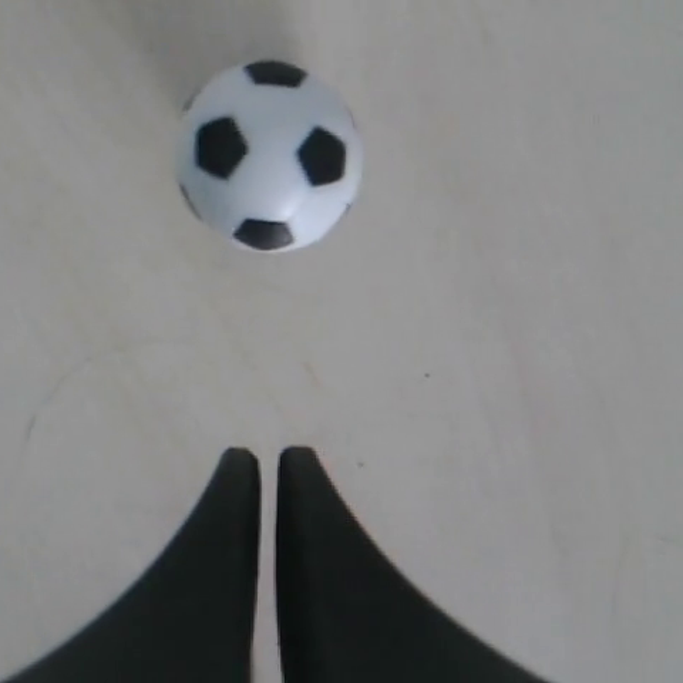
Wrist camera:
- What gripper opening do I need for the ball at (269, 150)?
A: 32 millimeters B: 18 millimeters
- A
